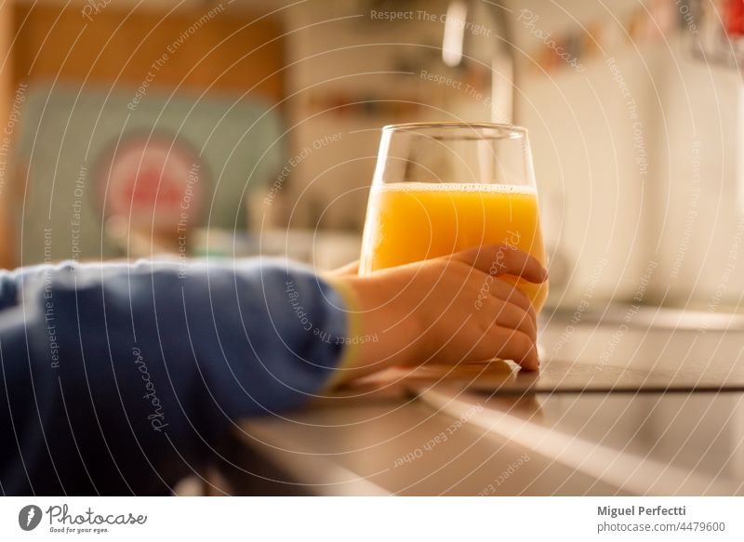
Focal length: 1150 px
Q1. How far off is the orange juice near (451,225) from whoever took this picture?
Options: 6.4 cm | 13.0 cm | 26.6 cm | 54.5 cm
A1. 54.5 cm

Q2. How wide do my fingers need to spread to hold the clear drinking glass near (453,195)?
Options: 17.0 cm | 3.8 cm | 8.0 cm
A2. 8.0 cm

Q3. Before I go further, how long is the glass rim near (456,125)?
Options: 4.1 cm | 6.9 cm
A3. 6.9 cm

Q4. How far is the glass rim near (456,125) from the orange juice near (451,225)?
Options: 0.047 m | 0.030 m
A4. 0.047 m

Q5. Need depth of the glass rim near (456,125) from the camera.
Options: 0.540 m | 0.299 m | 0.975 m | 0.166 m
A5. 0.540 m

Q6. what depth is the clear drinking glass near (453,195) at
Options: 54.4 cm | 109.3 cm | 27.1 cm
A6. 54.4 cm

